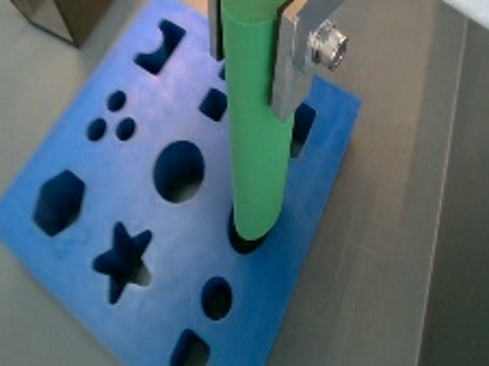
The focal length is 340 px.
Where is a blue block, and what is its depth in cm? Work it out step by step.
Pixel: (124, 213)
Edge pixels: (49, 138), (298, 273)
Size in the image = √((298 − 49)² + (273 − 138)²) = 283 px
Real size ≈ 22.5 cm
Distance = focal length × real size / size in the image = 340 × 22.5 / 283 = 27.0 cm
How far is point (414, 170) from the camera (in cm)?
32.0
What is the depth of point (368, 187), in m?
0.32
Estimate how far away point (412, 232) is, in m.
0.30
